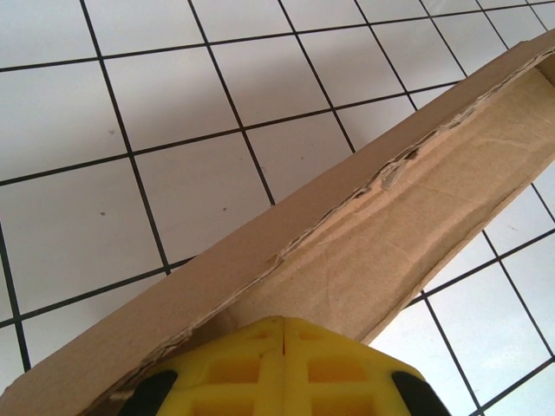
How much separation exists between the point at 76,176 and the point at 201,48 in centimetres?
17.1

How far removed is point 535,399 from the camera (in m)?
0.298

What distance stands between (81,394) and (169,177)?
0.774 ft

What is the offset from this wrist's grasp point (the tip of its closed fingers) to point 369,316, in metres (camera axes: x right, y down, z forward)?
(0.031, 0.003, 0.025)

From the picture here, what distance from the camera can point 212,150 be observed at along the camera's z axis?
0.302 metres

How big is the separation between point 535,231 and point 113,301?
1.356 feet

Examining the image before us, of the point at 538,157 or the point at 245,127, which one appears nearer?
the point at 538,157

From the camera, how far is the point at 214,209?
285 millimetres

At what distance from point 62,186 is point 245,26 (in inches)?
9.45

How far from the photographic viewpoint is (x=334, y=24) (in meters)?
0.392

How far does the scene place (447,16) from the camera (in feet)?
1.476

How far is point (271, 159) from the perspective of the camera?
31.3 centimetres

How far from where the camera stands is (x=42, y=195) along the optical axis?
0.255 metres

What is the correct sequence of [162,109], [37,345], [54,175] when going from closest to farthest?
[37,345], [54,175], [162,109]

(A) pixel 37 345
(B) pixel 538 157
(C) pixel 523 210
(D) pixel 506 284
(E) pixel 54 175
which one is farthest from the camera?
(C) pixel 523 210

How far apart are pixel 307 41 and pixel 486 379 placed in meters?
0.370

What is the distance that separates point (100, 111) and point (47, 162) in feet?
0.197

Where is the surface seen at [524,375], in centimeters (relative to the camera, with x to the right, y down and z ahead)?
(22.1, 14.8, 30.3)

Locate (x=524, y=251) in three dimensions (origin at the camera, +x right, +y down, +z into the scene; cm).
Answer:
(25.6, 4.3, 35.0)

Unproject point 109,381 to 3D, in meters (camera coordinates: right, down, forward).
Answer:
(-0.031, 0.032, 0.063)

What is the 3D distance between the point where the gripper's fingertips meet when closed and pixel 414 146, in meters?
0.067

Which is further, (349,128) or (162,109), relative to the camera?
(349,128)

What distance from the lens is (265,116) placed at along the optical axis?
327mm

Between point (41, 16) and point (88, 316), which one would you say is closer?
point (88, 316)

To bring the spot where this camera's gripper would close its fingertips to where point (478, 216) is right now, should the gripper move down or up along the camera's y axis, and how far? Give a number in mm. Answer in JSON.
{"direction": "up", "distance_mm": 31}

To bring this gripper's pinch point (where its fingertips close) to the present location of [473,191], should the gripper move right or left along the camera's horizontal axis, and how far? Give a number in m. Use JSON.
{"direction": "right", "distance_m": 0.088}

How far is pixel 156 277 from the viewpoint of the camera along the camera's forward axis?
0.840 ft
